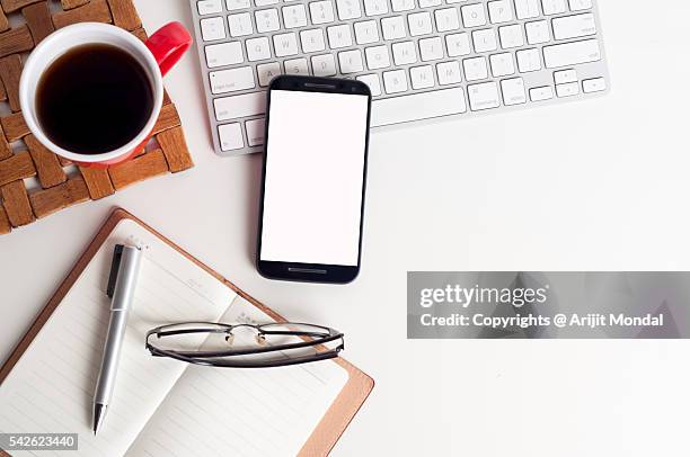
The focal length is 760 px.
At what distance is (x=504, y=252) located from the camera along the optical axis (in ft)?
2.49

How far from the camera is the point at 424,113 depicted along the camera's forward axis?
2.41 ft

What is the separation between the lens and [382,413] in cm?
75

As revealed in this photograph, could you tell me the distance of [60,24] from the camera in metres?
0.70

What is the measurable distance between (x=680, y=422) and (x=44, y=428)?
0.62 metres

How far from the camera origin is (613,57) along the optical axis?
77 centimetres

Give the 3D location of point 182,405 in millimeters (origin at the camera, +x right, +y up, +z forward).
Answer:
(-154, -168, 713)

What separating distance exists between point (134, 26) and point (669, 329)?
0.61 meters

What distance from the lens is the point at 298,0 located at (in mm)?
725

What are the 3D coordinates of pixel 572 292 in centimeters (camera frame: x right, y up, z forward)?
(23, -6, 76)

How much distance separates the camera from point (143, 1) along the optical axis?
2.41 ft

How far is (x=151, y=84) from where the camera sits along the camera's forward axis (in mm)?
627

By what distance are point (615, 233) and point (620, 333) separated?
4.0 inches

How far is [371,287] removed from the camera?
0.75 meters

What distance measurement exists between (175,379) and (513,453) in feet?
1.12

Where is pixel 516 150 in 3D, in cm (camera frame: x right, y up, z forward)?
(17, 8, 76)

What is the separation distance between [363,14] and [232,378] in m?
0.37

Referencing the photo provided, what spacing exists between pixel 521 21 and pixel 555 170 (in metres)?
0.15
